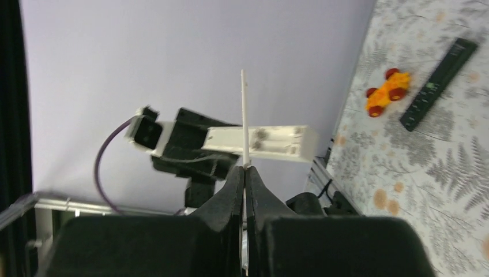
1. Ignore everything else; how wide is the black remote? Use centimeters. A rough figure will do.
Approximately 3cm
2. How far is the black remote from me, looking through this camera? Use centimeters. A rough figure will do.
Approximately 38cm
3. Report the depth value at the orange toy car. Use centimeters. A rough figure will do.
Approximately 48cm
4. Give the 3D distance separating the black remote @ column 438, row 83 and the orange toy car @ column 387, row 92. Use centimeters. A rough figure will do.
Approximately 10cm
